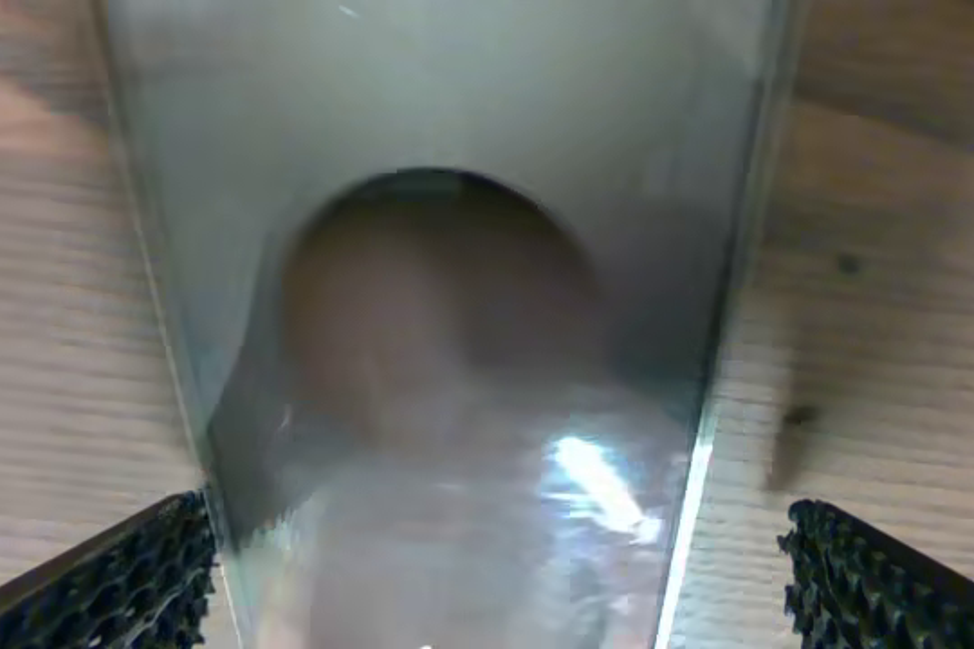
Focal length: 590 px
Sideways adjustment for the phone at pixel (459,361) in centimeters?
left by 0.8
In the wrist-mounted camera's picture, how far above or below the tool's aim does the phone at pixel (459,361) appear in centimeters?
up by 2.6
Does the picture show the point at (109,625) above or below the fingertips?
below
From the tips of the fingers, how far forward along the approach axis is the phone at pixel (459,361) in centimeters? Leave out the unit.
1.0
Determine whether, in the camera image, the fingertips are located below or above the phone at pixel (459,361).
below
